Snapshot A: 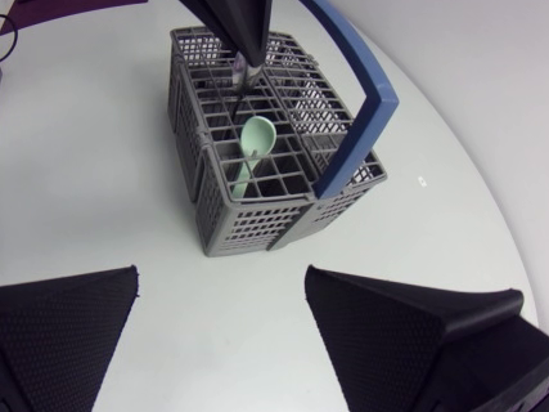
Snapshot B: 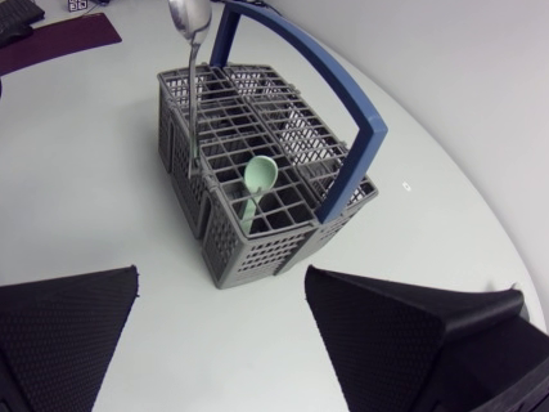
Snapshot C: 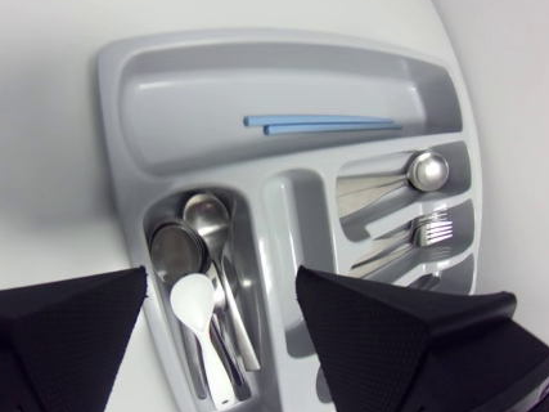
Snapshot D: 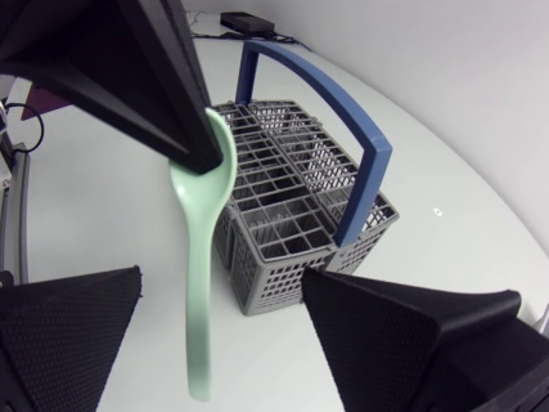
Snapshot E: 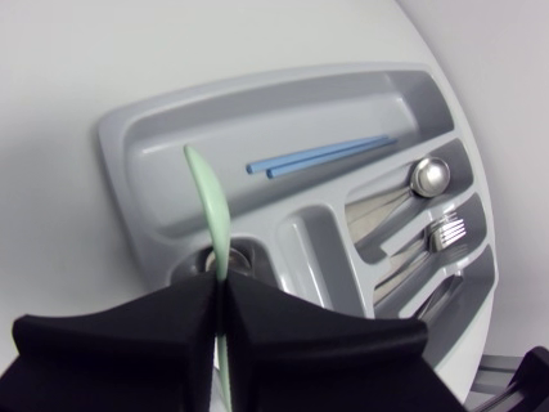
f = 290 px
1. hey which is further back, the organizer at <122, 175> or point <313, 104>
Point <313, 104>.
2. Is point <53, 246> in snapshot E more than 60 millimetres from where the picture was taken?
Yes.
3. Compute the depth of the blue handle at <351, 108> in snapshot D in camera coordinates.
About 186 millimetres.
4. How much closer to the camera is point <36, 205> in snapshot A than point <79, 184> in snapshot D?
133 millimetres.
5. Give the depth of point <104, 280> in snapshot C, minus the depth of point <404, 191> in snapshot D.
-415 millimetres.
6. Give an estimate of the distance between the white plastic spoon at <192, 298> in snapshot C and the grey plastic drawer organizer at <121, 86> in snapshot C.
About 129 millimetres.
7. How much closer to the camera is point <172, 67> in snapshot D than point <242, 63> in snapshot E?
163 millimetres.
